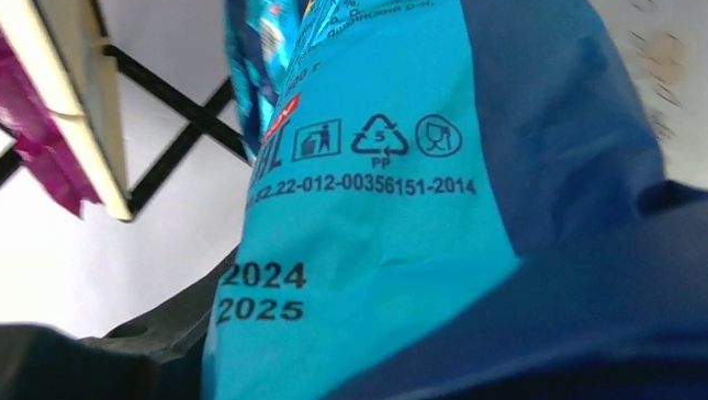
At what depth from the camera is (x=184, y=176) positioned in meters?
0.585

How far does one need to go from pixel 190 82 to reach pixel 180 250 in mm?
220

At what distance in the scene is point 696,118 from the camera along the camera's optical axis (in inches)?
6.32

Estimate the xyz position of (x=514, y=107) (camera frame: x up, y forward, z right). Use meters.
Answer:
(0.015, 0.079, 0.026)

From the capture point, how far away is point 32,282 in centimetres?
52.0

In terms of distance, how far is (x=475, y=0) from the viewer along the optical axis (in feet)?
0.300

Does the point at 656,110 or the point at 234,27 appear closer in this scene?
the point at 656,110

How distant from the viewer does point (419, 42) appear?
8.4 cm

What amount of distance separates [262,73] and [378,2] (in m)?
0.305

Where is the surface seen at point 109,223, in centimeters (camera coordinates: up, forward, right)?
(-2.8, 55.4, -29.8)

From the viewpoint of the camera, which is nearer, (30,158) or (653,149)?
(653,149)

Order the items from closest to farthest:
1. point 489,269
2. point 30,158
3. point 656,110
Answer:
point 489,269 < point 656,110 < point 30,158

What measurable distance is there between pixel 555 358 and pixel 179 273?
591 millimetres

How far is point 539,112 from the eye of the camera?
0.262 feet

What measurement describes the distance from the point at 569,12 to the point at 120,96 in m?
0.594

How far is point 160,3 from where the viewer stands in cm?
60.2

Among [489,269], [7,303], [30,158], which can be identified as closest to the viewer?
[489,269]

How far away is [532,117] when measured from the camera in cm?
7.9

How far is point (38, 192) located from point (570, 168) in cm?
60.5

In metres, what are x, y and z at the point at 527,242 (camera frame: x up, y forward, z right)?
(-0.006, 0.069, 0.024)

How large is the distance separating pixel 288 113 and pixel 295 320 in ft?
0.125

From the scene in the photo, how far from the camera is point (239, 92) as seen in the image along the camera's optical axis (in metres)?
0.437
